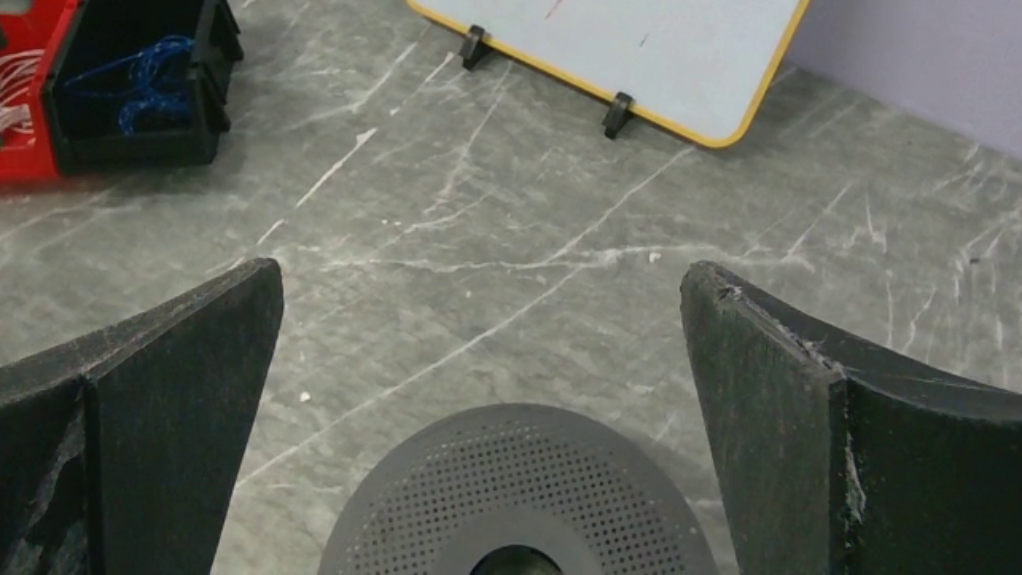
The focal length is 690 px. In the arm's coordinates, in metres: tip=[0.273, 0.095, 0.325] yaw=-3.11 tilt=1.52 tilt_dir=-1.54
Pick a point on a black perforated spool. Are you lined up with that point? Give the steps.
Black perforated spool: at (516, 475)
Spot straight below the gripper: (508, 529)
Offset right in the picture ≈ 0.004 m
Offset up in the picture ≈ 0.027 m
Picture right, in the arm's axes = (cos(yaw), sin(yaw)) = (cos(-3.11), sin(-3.11)) = (-1.000, -0.032)
Picture up, in the arm's axes = (-sin(yaw), cos(yaw)) = (0.032, -1.000)
Move = offset right * picture right + offset up * picture up = 0.004 * (-1.000, -0.032) + 0.027 * (0.032, -1.000) = (-0.003, -0.027) m
Goal = tip + move = (0.273, 0.095) + (-0.003, -0.027) = (0.270, 0.068) m
Distance to move = sqrt((-0.003)^2 + (-0.027)^2) = 0.027 m
Lined up (within 0.02 m)? 0.027 >= 0.02, so no
